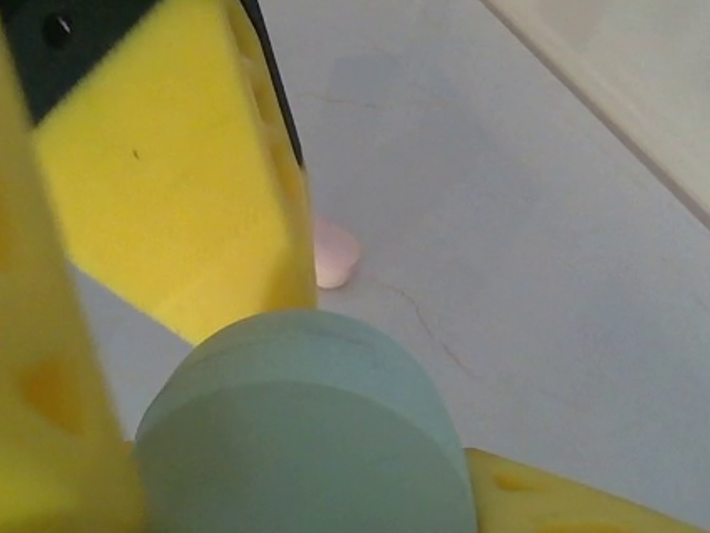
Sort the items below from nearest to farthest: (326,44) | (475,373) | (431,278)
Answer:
(475,373) < (431,278) < (326,44)

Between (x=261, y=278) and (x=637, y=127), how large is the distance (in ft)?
2.016

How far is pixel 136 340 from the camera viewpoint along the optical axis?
1.222ft

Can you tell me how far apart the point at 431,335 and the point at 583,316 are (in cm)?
11.7

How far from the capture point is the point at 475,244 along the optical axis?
0.493m

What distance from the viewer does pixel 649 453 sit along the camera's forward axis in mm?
405

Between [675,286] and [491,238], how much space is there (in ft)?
0.464

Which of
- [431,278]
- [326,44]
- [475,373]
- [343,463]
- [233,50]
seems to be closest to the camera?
[343,463]

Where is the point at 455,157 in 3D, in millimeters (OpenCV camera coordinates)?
(83, -91, 558)

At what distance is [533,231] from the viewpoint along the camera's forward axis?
0.517 meters

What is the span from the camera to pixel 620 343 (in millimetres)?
460

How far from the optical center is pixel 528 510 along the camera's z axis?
74 mm

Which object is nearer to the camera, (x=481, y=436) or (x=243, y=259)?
(x=243, y=259)

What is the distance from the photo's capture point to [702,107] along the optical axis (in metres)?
0.575

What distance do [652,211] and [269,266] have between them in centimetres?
53.6

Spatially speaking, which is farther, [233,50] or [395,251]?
[395,251]

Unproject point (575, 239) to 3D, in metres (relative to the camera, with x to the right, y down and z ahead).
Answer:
(0.169, -0.021, 0.521)

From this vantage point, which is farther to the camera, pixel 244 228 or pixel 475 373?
pixel 475 373

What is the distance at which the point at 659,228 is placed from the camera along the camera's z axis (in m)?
0.553

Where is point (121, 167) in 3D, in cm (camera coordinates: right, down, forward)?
(-3.6, -1.5, 9.8)

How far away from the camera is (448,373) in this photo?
16.12 inches

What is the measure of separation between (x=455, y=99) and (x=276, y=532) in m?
0.591

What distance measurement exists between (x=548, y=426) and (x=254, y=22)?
35.1 centimetres
